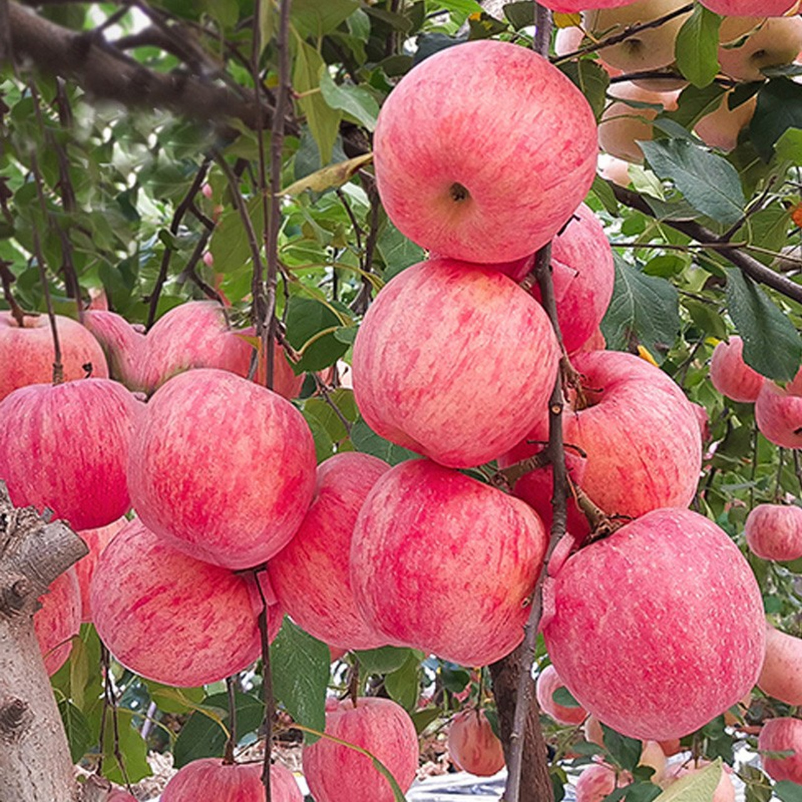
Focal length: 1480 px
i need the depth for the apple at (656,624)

0.548 m

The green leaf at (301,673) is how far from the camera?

0.766 m

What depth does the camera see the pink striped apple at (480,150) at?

0.540 m

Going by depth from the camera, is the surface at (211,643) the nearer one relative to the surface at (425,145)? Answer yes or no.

No

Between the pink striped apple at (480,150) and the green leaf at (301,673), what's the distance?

0.334 m

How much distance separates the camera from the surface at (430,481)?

0.578 m

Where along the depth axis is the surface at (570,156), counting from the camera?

0.549 m

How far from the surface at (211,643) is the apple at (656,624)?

0.195 m

